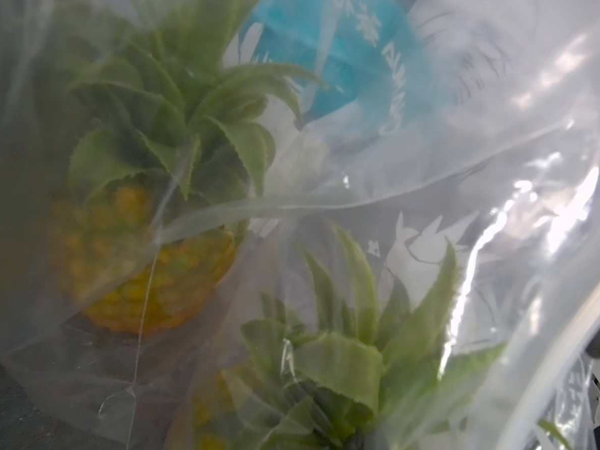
(1) How far away does the surface at (17, 438) sit from the point where this was shot? Give it in centimetres. Use a full sentence.
Solution: In this image, the depth of the surface at (17, 438) is roughly 20.9 cm.
(2) Estimate how far the surface at (126, 446) lies from the surface at (82, 406) in the physical scene. Give it in centimetres. Use a full sentence.
Solution: The segment joining the surface at (82, 406) and the surface at (126, 446) has a length of 3.5 cm.
(3) Estimate how far the surface at (369, 449) lies from the surface at (23, 389) in the physical scene. Give it in centimetres. Use a full sentence.
Solution: The distance separating the surface at (23, 389) and the surface at (369, 449) is roughly 22.9 cm.
(4) Distance between the surface at (48, 423) and the surface at (85, 382) please
Give it in centimetres. Use a full sentence.
Solution: A string stretched from the surface at (48, 423) to the surface at (85, 382) would measure 2.5 cm.
